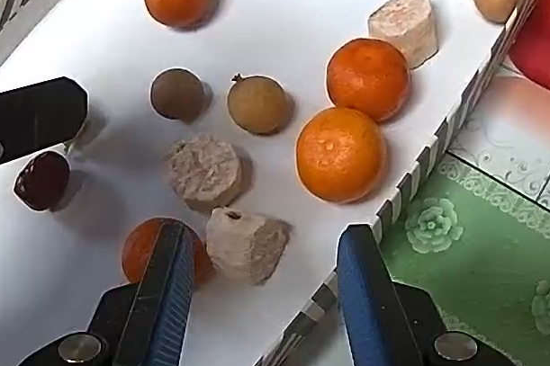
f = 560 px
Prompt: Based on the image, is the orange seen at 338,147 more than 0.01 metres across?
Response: yes

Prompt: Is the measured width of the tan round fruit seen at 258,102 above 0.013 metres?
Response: yes

